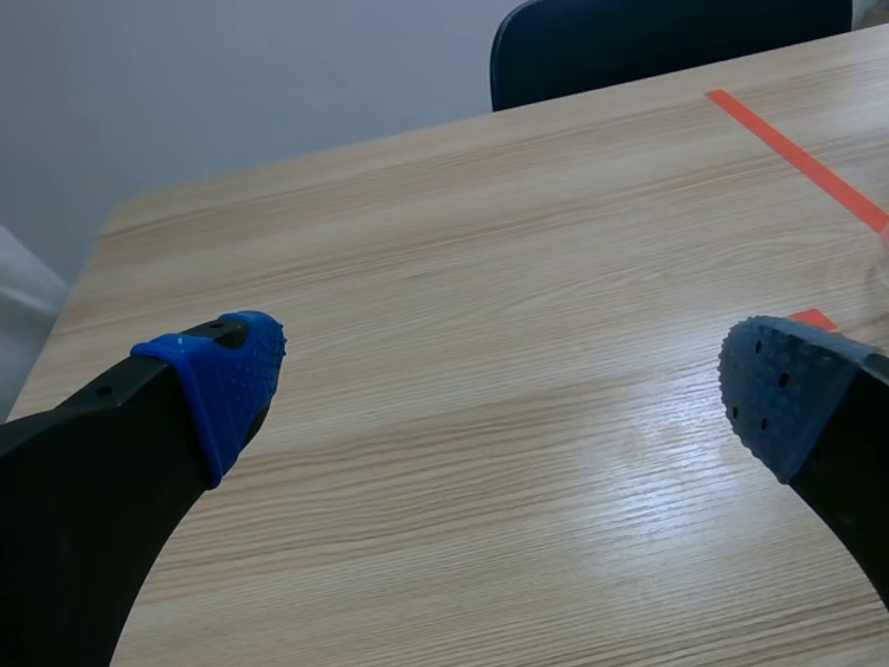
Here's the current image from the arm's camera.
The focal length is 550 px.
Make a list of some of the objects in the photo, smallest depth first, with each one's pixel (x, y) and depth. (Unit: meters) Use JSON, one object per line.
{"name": "red tape strip", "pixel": [811, 316], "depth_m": 0.348}
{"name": "red tape strip", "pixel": [802, 160], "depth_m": 0.464}
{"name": "black chair", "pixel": [545, 49], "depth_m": 0.639}

